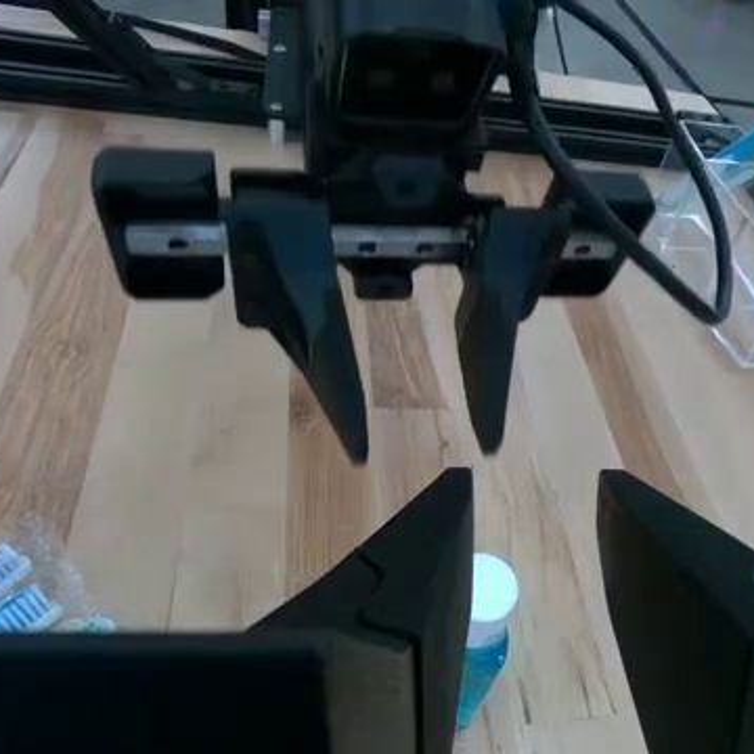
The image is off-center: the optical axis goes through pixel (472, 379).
how far away is the small bottle from the gripper's fingertips in x, y and z? use centimeters and camera axes x right, y down, z forward, measuring from the fingertips.
-0.4, 4.1, 9.9
